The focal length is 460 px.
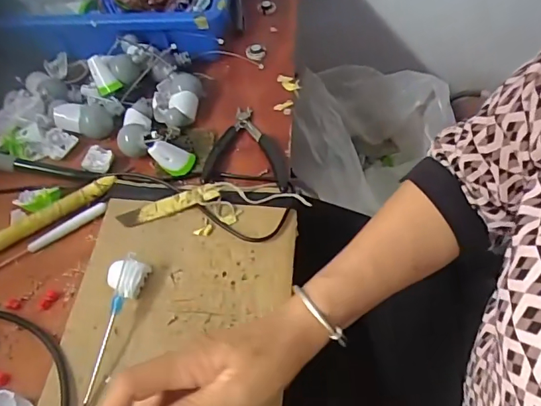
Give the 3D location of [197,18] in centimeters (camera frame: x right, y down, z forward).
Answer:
(-8.1, -20.3, 50.5)

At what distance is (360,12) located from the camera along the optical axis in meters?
0.843

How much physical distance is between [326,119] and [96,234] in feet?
1.335

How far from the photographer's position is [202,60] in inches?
21.94

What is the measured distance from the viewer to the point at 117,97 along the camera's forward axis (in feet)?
1.759

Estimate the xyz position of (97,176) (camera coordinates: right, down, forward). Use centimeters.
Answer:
(-18.2, -2.8, 48.1)

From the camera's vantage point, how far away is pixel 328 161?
0.698m

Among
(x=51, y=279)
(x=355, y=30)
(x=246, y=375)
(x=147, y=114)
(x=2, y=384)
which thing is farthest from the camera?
(x=355, y=30)

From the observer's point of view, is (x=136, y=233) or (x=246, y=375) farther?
(x=136, y=233)

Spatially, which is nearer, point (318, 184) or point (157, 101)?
point (157, 101)

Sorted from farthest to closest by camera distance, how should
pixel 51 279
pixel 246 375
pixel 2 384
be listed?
pixel 51 279 > pixel 2 384 > pixel 246 375

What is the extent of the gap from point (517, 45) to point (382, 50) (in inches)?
15.14

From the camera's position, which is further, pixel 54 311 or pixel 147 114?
pixel 147 114

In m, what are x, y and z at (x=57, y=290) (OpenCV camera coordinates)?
(-0.194, 0.080, 0.417)

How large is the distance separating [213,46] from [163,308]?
11.95 inches

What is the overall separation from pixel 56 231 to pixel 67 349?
0.405ft

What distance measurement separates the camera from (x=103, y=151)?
1.635 feet

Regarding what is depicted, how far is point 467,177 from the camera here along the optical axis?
342mm

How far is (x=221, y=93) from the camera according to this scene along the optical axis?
55.1cm

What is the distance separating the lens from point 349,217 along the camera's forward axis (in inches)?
21.60

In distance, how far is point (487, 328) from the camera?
31.3 cm

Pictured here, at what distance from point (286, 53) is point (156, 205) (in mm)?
269

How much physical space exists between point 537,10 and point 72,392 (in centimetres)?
116.8
